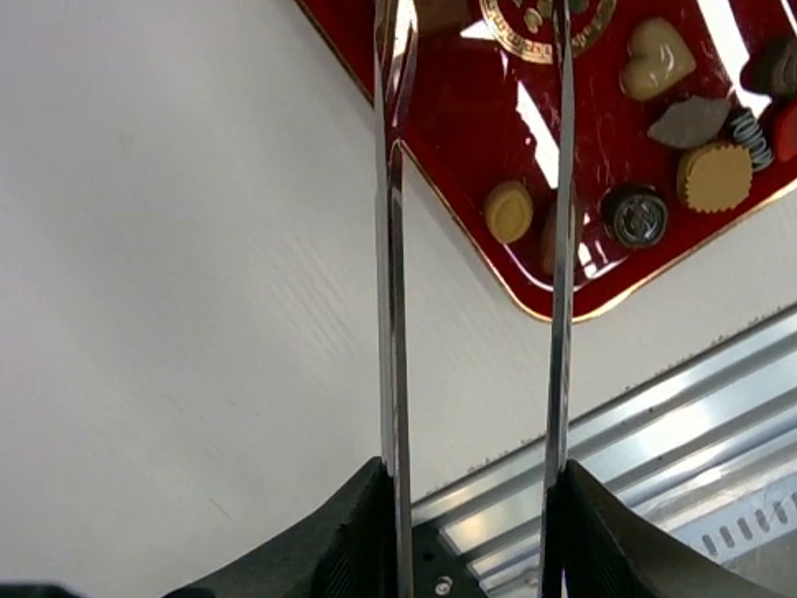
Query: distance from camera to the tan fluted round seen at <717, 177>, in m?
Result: 0.264 meters
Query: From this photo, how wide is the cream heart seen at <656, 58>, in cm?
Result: 2.7 centimeters
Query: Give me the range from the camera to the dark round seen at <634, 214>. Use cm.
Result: 27.5 centimeters
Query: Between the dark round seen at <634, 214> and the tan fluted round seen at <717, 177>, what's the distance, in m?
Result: 0.036 meters
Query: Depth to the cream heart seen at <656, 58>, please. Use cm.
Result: 25.1 centimeters
